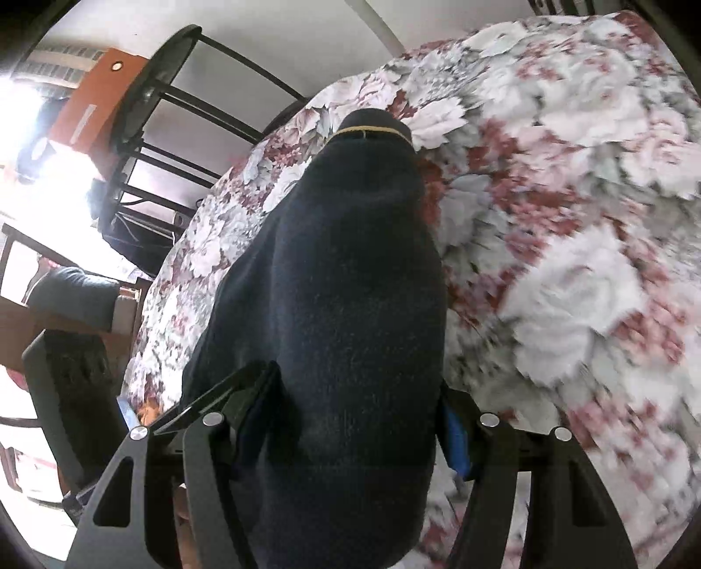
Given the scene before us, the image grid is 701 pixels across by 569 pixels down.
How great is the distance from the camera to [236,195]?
356 millimetres

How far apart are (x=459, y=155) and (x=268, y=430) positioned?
0.212 m

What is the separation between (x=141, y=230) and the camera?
0.884 meters

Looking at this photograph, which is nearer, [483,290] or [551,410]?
[551,410]

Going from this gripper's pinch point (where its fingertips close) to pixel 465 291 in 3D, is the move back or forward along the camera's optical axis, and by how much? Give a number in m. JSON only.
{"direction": "forward", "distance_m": 0.040}

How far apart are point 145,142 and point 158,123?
11.3 centimetres

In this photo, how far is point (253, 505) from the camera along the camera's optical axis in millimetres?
85

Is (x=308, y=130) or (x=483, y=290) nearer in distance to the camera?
(x=483, y=290)

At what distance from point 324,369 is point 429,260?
0.059 m

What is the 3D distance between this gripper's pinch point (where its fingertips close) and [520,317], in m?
0.104

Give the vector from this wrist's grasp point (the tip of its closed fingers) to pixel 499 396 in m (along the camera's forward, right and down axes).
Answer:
(0.011, 0.089, 0.024)

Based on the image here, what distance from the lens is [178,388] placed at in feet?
1.273

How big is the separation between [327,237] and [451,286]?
0.109 m

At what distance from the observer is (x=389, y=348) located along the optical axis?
8.9cm

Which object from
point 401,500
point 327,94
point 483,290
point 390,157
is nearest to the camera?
point 401,500

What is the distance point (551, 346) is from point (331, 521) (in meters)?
0.144

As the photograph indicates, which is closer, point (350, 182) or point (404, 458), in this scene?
point (404, 458)

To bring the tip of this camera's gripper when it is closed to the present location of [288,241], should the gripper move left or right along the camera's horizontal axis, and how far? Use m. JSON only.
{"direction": "left", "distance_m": 0.028}

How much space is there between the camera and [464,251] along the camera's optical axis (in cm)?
17.2

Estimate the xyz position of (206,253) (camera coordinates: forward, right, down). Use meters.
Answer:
(0.385, -0.234, -0.071)

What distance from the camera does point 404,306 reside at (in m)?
0.096

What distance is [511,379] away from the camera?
0.137 m

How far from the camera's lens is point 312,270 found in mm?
101

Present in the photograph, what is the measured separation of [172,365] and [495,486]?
51.2 cm

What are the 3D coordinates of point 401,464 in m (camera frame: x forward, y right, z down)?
(0.078, 0.017, 0.057)

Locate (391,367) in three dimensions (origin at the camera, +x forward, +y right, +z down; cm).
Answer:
(8.7, 1.3, 2.3)

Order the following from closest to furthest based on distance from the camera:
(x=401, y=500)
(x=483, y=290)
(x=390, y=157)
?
(x=401, y=500), (x=390, y=157), (x=483, y=290)
